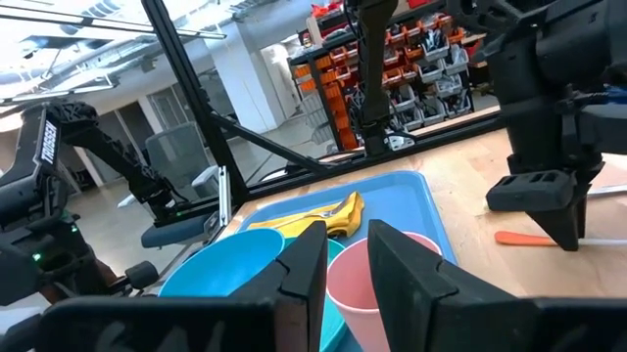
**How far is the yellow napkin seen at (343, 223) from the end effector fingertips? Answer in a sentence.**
Measured from the fingertips, the yellow napkin seen at (343, 223) is 13.5 in away.

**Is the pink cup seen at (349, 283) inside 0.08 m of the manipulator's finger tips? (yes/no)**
No

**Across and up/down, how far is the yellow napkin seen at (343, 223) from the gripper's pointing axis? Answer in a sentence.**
Aligning the claw with the yellow napkin seen at (343, 223) in the end effector's frame takes 1.2 in to the right and 6.4 in down.

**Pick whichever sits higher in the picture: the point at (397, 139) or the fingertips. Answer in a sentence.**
In the picture, the point at (397, 139) appears higher than the fingertips.

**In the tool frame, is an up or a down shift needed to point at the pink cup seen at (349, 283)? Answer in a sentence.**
To aim directly at the pink cup seen at (349, 283), the end effector must shift, in its own frame, down.

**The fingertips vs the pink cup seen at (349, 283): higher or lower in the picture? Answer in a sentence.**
The fingertips are higher in the picture.

